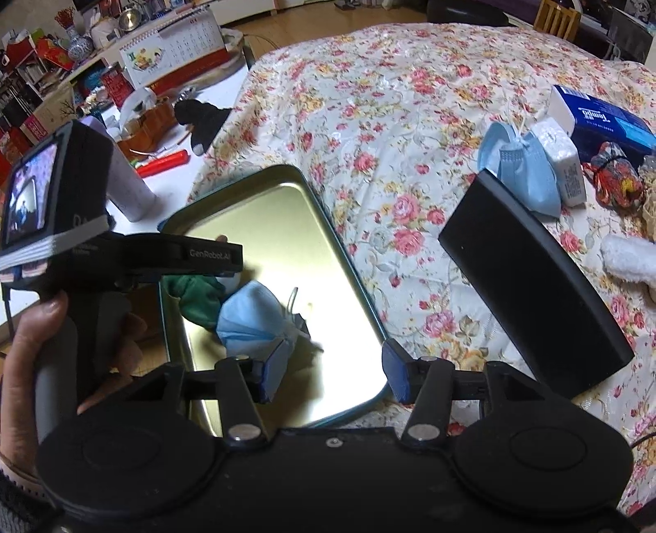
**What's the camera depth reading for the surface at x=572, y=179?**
About 19.0 cm.

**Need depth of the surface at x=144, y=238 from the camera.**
About 13.6 cm.

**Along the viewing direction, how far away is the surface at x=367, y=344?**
About 26.3 cm.

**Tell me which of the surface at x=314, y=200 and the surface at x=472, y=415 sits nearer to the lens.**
The surface at x=472, y=415.

